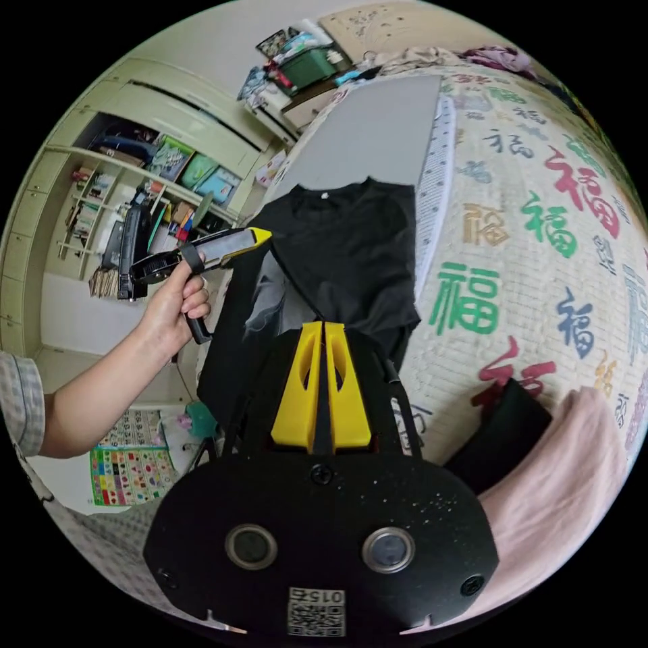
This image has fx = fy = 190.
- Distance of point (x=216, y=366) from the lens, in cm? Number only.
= 46.5
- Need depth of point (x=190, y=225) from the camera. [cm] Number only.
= 144.1
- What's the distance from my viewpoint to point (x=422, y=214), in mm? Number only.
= 237
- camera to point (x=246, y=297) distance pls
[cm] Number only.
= 43.2
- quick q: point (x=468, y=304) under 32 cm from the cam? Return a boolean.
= True
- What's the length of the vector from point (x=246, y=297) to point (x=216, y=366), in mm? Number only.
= 210
